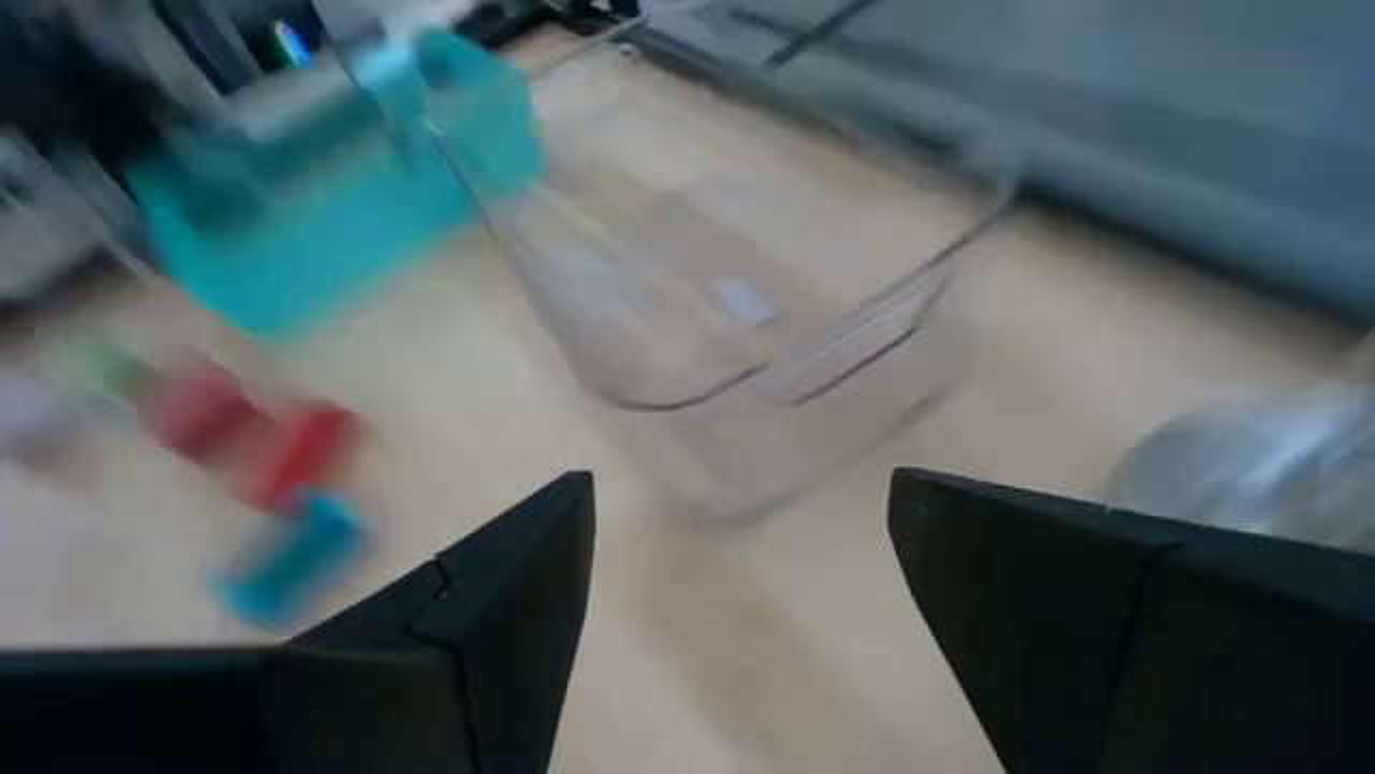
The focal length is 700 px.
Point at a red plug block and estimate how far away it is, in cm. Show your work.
Location: (323, 428)
Opposite edges: (268, 511), (336, 406)
Size in the image = sqrt((336 - 268)**2 + (511 - 406)**2) = 125 px
Physical size ~ 6.3 cm
Distance = focal length * physical size / size in the image = 700 * 6.3 / 125 = 35.3 cm
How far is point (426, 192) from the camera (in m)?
0.465
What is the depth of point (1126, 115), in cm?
44.1
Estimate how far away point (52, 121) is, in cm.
48.4
